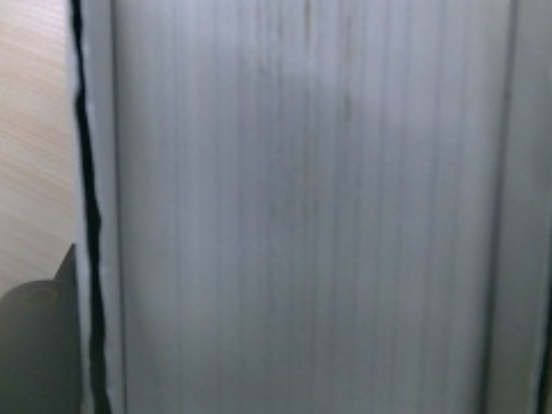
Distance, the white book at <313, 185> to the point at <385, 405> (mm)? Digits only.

29

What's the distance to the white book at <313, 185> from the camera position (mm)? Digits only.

61

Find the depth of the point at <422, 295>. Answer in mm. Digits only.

64

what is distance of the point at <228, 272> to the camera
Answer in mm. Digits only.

62

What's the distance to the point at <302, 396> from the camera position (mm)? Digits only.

65

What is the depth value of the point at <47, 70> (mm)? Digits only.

268

